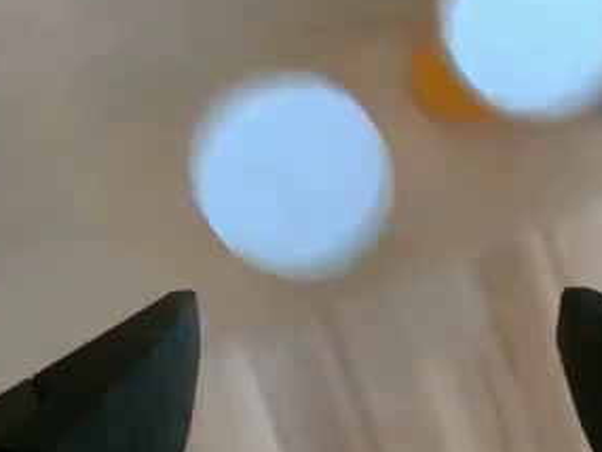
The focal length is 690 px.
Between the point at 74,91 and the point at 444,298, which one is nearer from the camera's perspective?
the point at 74,91

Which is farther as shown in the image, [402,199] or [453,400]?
[453,400]

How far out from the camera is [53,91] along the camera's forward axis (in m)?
0.221

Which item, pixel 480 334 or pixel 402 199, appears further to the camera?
pixel 480 334

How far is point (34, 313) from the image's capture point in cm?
22.5

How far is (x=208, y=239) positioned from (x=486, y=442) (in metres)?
0.237

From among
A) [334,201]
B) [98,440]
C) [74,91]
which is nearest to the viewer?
[98,440]

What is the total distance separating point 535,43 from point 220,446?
28.8 cm

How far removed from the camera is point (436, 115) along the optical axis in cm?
22.5

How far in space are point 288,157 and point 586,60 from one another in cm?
9.7

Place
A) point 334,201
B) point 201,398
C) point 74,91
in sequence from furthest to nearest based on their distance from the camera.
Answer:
point 201,398
point 74,91
point 334,201

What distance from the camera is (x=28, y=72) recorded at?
0.723 ft

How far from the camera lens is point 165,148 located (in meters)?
0.225

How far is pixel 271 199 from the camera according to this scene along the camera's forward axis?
0.335 ft

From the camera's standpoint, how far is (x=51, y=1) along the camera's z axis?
21.9cm

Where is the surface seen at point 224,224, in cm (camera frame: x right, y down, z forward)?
(-1.1, 0.0, 10.3)

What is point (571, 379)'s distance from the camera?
101mm

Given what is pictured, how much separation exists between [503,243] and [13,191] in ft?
0.533

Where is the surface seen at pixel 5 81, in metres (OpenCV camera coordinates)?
(-0.095, -0.046, 0.220)

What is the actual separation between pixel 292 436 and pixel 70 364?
31.4 centimetres

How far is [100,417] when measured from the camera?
0.070 meters

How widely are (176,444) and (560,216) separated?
176mm

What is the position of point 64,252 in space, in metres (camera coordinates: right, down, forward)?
(-0.076, 0.008, 0.224)
